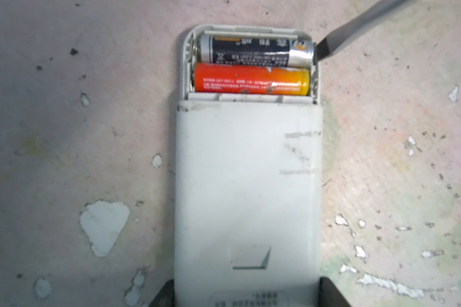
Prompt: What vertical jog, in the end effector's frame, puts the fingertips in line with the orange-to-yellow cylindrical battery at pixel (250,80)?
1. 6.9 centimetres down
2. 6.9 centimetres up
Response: 2. 6.9 centimetres up

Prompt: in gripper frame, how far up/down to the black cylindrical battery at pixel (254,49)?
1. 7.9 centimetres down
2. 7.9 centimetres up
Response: 2. 7.9 centimetres up

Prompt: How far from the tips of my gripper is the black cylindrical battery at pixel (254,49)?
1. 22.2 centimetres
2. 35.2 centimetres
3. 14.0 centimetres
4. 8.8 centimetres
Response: 4. 8.8 centimetres

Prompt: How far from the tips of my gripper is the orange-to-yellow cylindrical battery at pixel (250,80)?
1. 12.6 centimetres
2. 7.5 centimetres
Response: 2. 7.5 centimetres

